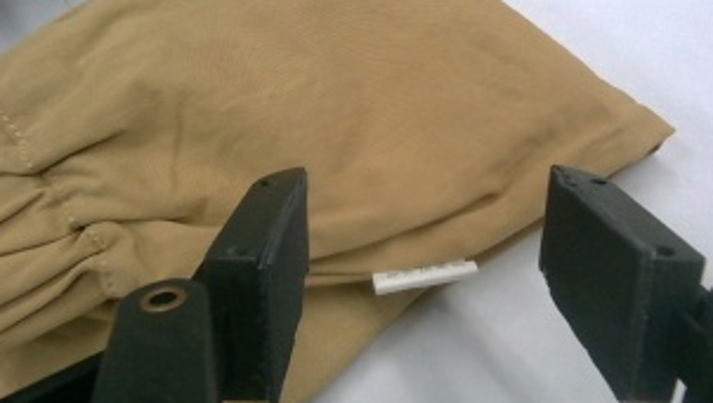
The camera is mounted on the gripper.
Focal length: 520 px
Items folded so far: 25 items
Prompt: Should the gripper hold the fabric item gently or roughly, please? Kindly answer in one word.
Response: Gently

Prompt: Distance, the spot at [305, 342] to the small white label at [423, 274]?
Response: The distance is about 1.5 in.

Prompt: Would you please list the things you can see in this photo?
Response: I can see a tan cloth item with a small white tag, a white surface beneath it, and the black jaws of a gripper.

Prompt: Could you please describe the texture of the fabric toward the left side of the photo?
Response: It is gathered and wrinkled, with a line of stitching running across it.

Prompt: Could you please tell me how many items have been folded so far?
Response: So far, 25 items have been folded.

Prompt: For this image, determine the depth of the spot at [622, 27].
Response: Approximately 7.9 in.

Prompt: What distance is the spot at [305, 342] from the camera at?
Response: 5.9 in or so.

